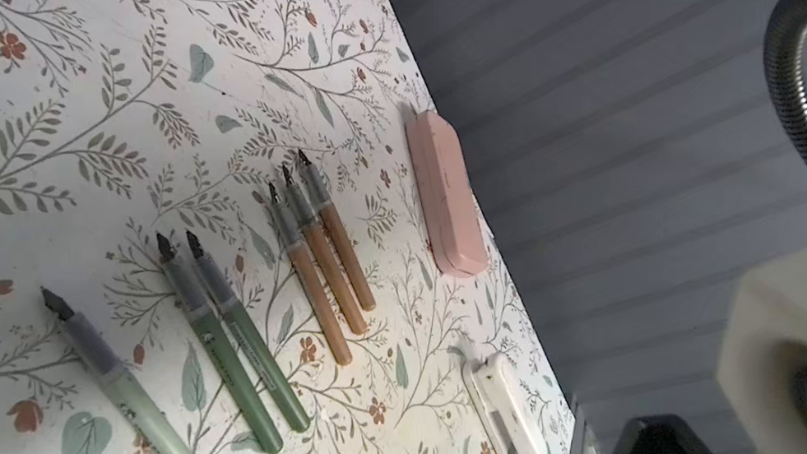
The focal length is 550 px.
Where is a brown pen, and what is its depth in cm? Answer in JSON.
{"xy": [321, 203], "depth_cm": 39.8}
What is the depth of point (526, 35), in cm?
67.8
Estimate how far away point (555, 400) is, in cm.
69.2
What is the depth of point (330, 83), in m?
0.48
